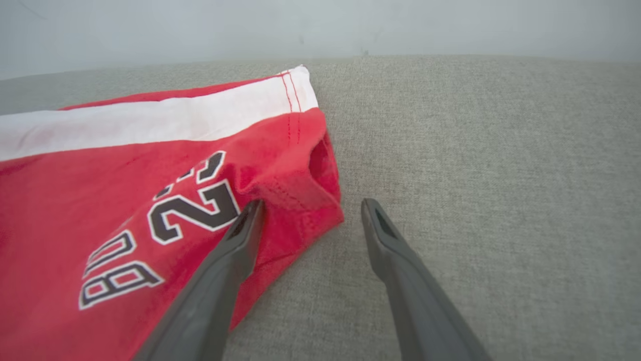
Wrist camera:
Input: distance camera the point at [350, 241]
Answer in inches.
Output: Roughly 4.2 inches.
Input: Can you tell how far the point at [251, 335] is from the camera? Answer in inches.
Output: Looks like 3.7 inches.
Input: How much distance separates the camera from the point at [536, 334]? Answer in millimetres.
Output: The camera is 82 millimetres from the point at [536, 334].
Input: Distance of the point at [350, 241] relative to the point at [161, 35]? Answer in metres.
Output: That's roughly 0.445 metres.
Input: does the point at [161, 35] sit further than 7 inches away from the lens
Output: Yes
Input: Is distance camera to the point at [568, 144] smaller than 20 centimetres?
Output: Yes
